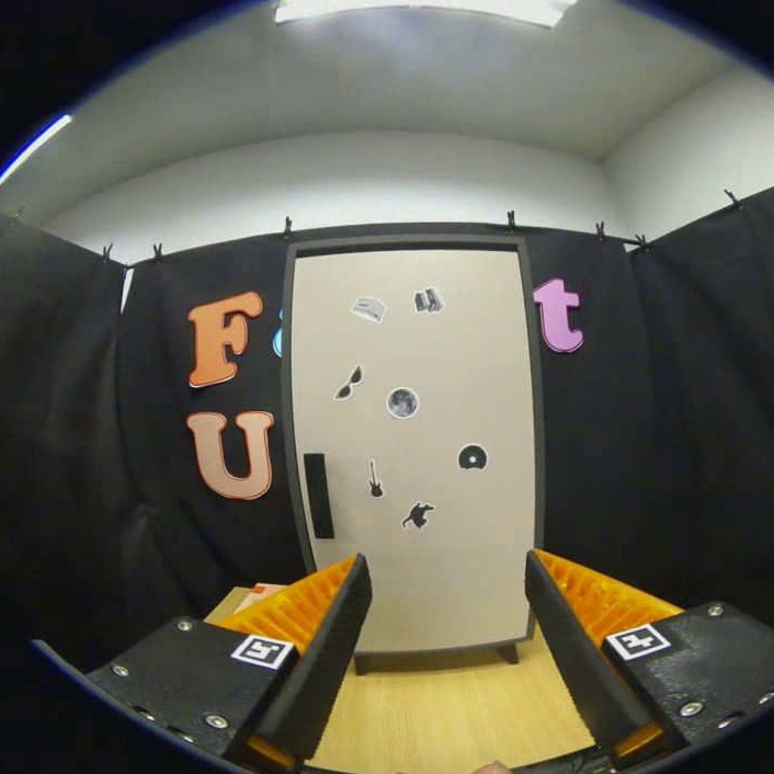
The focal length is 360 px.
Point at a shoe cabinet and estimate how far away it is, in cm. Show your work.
Location: (413, 439)
Endpoints: (293, 444), (543, 444)
Apparent size = 543 - 293 = 250 px
Actual size ≈ 32.0 cm
Distance from the camera = focal length × actual size / apparent size = 360 × 32.0 / 250 = 46.1 cm
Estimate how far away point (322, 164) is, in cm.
106.8
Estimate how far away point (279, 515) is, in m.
0.884
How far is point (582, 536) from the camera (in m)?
1.025
